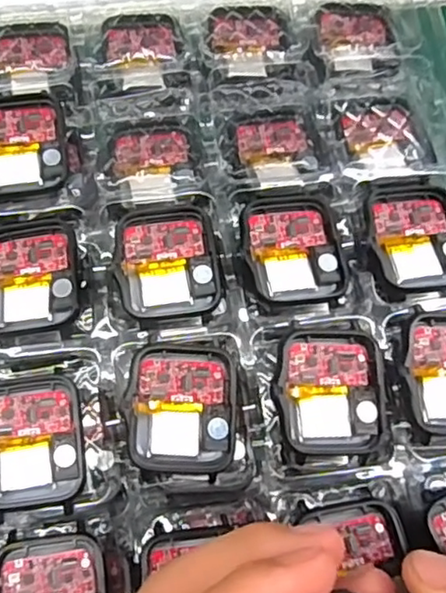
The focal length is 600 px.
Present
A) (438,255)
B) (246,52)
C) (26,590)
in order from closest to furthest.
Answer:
1. (26,590)
2. (438,255)
3. (246,52)

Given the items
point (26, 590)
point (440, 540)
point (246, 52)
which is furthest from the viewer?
point (246, 52)

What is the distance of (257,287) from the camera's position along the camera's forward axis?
228 millimetres

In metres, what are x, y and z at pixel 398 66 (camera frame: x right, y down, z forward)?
(0.075, -0.101, 0.272)

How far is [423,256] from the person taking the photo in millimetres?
246

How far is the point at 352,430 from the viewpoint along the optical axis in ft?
0.718

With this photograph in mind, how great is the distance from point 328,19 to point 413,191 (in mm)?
95

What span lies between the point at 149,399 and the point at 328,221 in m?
0.099

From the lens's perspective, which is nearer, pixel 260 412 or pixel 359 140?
pixel 260 412

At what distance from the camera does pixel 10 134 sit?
0.235 meters

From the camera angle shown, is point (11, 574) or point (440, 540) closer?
point (11, 574)

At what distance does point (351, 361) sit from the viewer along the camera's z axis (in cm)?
22.3

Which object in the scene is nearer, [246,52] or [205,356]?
[205,356]

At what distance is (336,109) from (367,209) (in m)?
0.049

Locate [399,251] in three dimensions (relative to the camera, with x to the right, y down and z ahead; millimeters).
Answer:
(68, -18, 245)

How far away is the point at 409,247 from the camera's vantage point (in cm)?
24.6

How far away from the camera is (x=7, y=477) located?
0.652 feet

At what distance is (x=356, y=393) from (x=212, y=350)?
2.11 inches

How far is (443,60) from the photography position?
0.275 m

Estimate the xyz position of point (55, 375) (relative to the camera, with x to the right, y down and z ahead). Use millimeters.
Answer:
(-60, 28, 211)

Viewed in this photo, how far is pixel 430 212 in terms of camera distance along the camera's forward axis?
25.1 centimetres

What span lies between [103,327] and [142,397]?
0.029 metres

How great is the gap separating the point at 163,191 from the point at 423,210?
104 millimetres
